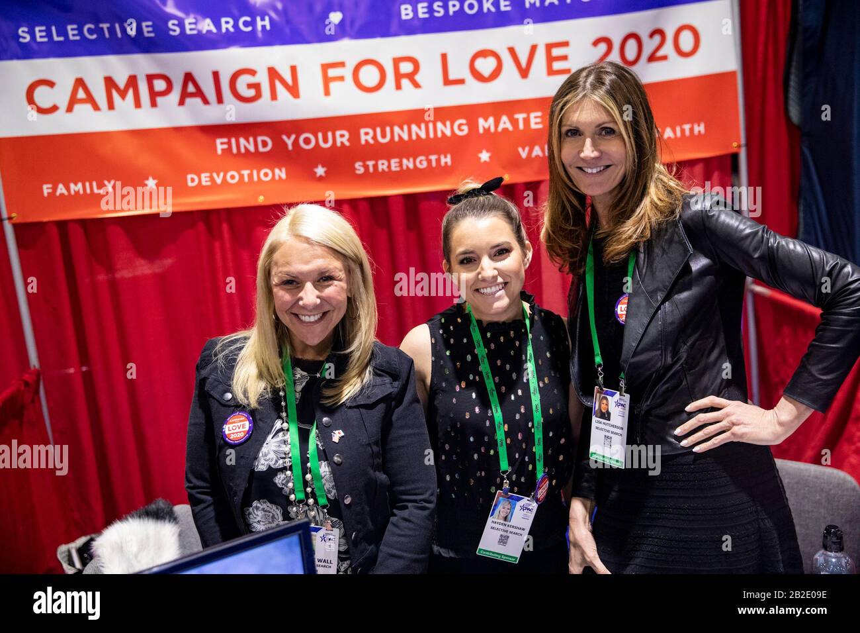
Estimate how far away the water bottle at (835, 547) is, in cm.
217.6
